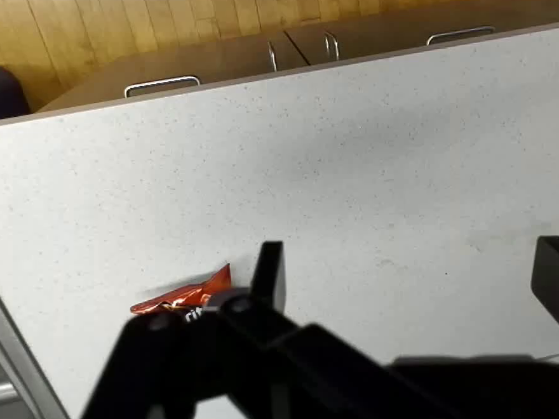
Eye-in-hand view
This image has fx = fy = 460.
- In this photo, does the spot at (335, 288) lie less than 67 inches from the point the shot was taken from?
(A) Yes
(B) No
- (A)
- How much is the distance from the spot at (117, 329) to the spot at (410, 343)?
(A) 17.8 inches
(B) 35.8 inches
- (A)
- What distance separates the spot at (443, 171) from the camera?
(A) 5.6 inches
(B) 24.2 inches
(C) 11.6 inches
(D) 2.7 inches
- (B)
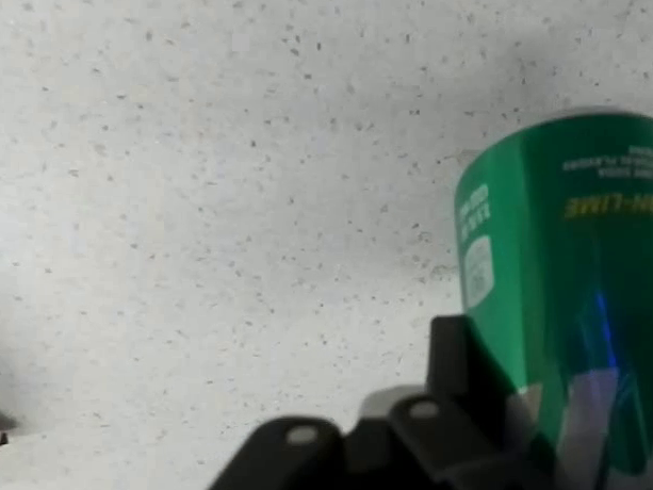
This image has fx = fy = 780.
- In this photo, does the spot at (16, 326) lie less than 10 inches from the point the shot was taken from?
(A) No
(B) Yes
- (A)
- How much is the distance from the spot at (78, 67) to the spot at (198, 219)?
(A) 3.9 inches
(B) 2.8 inches
(C) 2.0 inches
(D) 1.4 inches
- (B)
- What distance separates the spot at (198, 219) from the camera?
(A) 34.7 inches
(B) 57.9 inches
(C) 20.8 inches
(D) 12.5 inches
- (D)
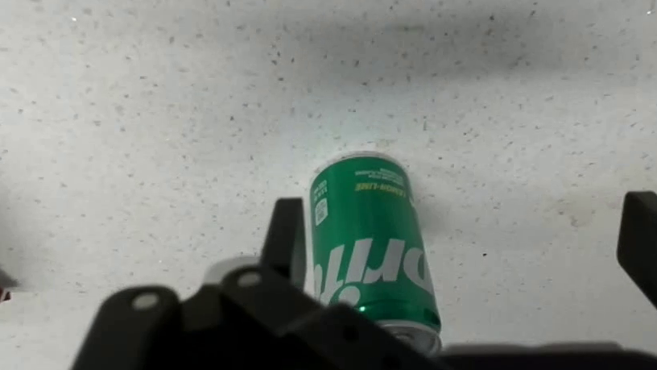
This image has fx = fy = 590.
- In this photo, does the spot at (429, 208) lie less than 30 inches from the point the shot was taken from?
(A) Yes
(B) No
- (A)
- How much is the distance from the spot at (468, 251) to the spot at (429, 208)?
(A) 2.2 inches
(B) 1.5 inches
(C) 5.2 inches
(D) 3.4 inches
- (A)
- What distance separates the spot at (389, 110) from the camera?
(A) 28.7 inches
(B) 11.6 inches
(C) 18.3 inches
(D) 7.4 inches
- (B)
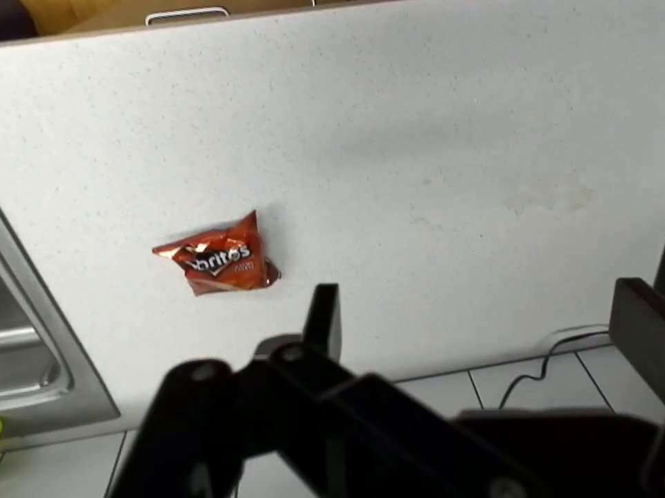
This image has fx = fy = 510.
- In this photo, does the spot at (393, 112) lie less than 33 inches from the point the shot was taken from?
(A) No
(B) Yes
- (B)
- How much is the distance from the spot at (52, 339) to the spot at (44, 290)?
(A) 0.8 inches
(B) 3.8 inches
(C) 1.7 inches
(D) 0.4 inches
- (B)
- What distance separates the spot at (52, 339) from the camera?
(A) 31.2 inches
(B) 149.2 inches
(C) 68.2 inches
(D) 326.5 inches
- (A)
